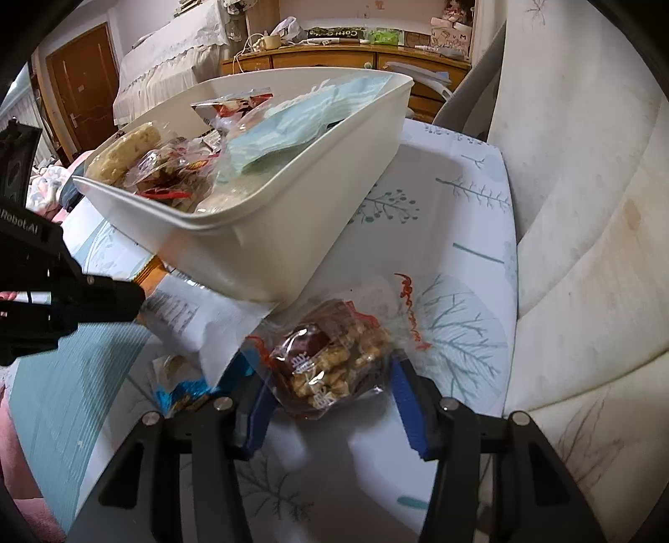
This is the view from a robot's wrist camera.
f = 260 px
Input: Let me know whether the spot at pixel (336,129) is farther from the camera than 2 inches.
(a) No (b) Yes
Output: (b)
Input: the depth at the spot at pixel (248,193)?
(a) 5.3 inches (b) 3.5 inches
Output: (a)
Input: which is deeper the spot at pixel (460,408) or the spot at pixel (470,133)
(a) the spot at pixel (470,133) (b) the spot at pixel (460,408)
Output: (a)
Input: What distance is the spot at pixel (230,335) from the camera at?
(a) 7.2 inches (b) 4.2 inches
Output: (b)
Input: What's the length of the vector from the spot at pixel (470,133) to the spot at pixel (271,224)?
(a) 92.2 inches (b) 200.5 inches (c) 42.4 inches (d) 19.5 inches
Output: (d)
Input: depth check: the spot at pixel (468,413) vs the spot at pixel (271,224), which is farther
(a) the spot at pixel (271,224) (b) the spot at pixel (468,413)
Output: (a)
